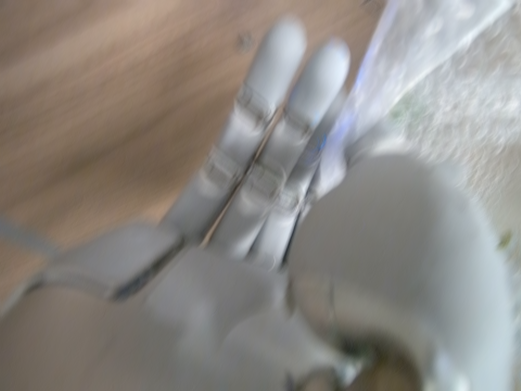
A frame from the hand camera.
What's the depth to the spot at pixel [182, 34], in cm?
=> 18.0 cm.
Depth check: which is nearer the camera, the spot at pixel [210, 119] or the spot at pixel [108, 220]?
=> The spot at pixel [210, 119].
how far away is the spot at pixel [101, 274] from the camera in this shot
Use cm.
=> 6.0 cm.
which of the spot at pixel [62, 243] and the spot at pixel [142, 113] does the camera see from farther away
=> The spot at pixel [62, 243].
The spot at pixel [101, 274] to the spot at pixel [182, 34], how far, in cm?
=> 17.3 cm.
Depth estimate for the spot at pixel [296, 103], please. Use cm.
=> 8.9 cm.
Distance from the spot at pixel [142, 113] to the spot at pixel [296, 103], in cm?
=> 16.4 cm.
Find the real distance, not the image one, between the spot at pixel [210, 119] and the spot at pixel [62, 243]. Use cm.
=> 19.7 cm.
